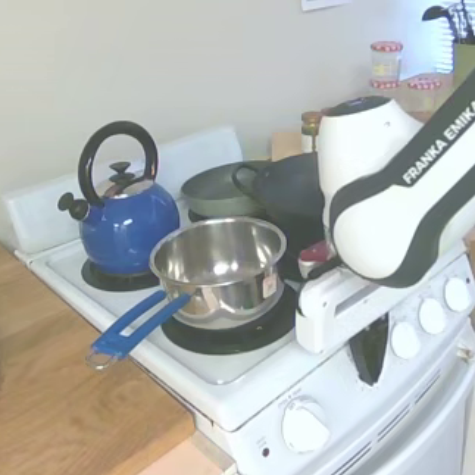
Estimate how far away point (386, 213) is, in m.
0.45
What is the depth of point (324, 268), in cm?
60.1
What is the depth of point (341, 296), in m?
0.61
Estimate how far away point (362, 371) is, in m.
0.70
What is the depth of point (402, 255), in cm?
45.0
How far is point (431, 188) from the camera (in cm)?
42.4
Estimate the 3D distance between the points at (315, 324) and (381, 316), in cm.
11.8
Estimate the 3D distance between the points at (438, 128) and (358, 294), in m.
0.27
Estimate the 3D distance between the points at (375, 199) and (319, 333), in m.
0.21
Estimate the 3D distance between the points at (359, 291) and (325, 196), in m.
0.12
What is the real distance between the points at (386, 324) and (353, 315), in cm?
7.6
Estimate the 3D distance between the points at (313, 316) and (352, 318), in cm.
6.0
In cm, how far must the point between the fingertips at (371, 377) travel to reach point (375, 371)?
2.0
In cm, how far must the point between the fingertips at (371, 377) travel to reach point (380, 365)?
2.4
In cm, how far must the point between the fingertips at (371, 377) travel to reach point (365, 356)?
5.1
